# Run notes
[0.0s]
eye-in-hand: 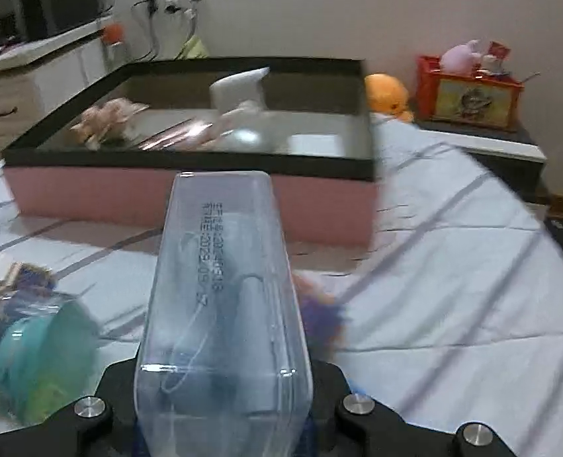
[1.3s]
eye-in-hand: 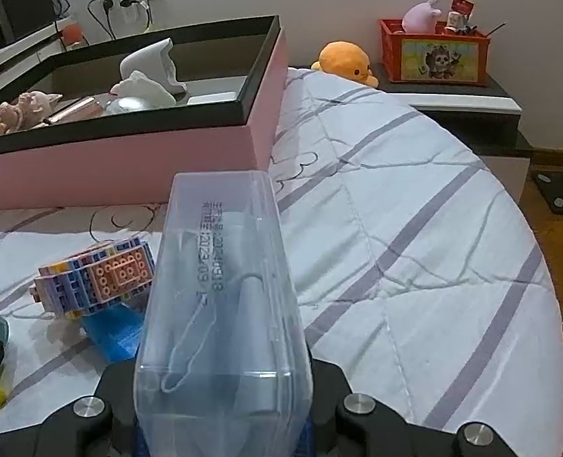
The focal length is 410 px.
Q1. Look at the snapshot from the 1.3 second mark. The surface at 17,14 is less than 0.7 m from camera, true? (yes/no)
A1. No.

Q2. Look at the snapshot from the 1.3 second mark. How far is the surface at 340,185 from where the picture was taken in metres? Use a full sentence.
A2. The camera is separated from the surface at 340,185 by 0.226 m.

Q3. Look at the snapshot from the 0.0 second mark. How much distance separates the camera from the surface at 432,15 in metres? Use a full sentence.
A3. The photo places the surface at 432,15 at a depth of 1.165 m.

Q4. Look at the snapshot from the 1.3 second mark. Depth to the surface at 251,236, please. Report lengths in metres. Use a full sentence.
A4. The surface at 251,236 appears at a camera distance of 0.103 m.

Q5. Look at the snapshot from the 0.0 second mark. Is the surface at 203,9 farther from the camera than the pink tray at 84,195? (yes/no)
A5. Yes.

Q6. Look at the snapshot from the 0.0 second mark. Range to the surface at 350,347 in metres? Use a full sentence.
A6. The surface at 350,347 has a depth from the camera of 0.190 m.

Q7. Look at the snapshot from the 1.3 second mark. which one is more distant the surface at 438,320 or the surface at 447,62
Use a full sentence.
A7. Of the surface at 438,320 and the surface at 447,62, the more distant from the viewpoint is the surface at 447,62.

